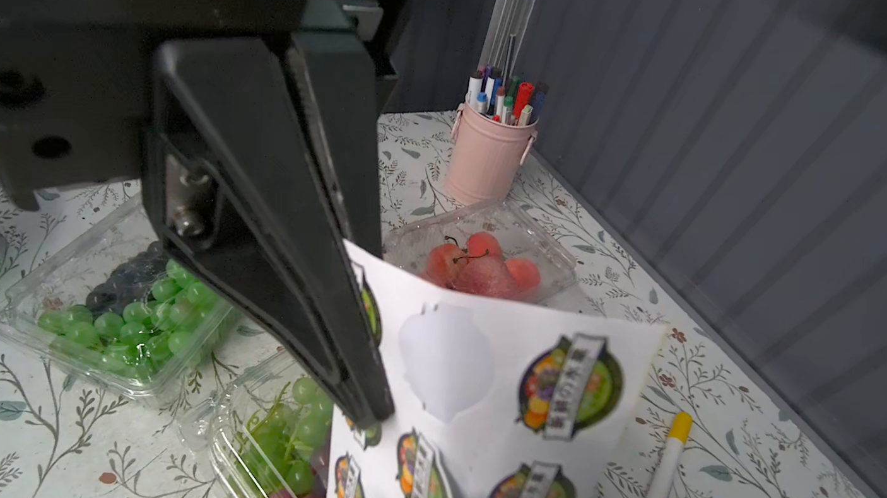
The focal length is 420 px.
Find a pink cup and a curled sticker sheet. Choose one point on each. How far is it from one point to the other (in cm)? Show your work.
Pink cup: pixel (493, 147), depth ≈ 51.5 cm
Curled sticker sheet: pixel (518, 381), depth ≈ 7.7 cm
Offset across the image ≈ 20.3 cm
Depth offset = 51.5 − 7.7 = 43.8 cm
Total distance = √(offset across the image² + depth offset²) = √(20.3² + 43.8²) = 48.3 cm
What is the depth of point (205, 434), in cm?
31.4
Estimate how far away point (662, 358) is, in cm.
47.1
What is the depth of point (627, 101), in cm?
59.5
